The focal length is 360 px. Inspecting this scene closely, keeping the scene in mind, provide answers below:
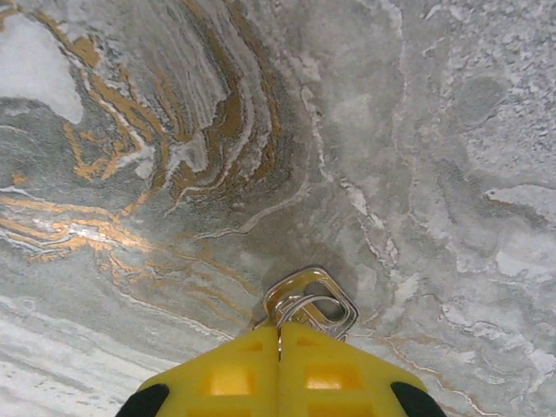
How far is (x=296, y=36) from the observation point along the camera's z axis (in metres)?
0.074

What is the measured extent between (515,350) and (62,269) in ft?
0.448

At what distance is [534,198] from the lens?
0.310 ft

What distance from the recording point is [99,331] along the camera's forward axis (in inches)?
3.83

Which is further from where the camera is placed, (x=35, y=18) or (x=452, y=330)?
(x=452, y=330)

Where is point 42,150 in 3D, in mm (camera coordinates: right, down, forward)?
(-52, -13, 78)

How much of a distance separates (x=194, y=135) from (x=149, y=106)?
1.1 centimetres

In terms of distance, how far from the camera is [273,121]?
0.264ft

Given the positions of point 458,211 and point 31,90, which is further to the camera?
point 458,211

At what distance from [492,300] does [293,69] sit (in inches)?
3.47

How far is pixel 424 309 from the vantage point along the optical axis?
0.105 m

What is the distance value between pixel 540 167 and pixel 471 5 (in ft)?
0.147

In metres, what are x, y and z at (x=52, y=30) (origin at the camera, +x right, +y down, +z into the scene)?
(-0.044, -0.035, 0.070)

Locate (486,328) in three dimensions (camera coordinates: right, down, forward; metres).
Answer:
(0.064, 0.037, 0.110)

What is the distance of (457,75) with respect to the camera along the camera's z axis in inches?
3.17

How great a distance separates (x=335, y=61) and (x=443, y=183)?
0.041 meters

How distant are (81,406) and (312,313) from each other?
0.075 metres

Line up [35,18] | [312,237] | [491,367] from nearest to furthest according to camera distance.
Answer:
[35,18], [312,237], [491,367]

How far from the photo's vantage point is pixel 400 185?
3.52 inches

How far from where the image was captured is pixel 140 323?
97 mm

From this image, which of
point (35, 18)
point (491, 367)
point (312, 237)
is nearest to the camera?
point (35, 18)

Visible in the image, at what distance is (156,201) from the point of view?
0.085m

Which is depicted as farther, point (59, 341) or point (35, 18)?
point (59, 341)
